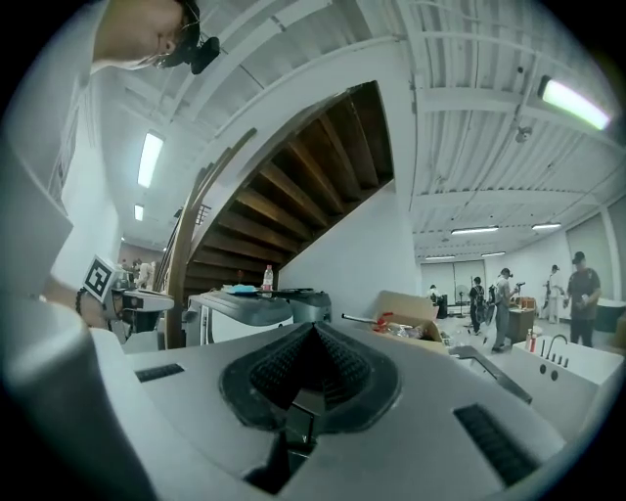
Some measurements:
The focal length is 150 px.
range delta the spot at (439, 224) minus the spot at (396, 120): 1.97 metres
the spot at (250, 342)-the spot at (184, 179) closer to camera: the spot at (250, 342)
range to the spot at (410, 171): 1.32 metres
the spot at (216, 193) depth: 1.71 metres
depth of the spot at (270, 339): 0.07 metres
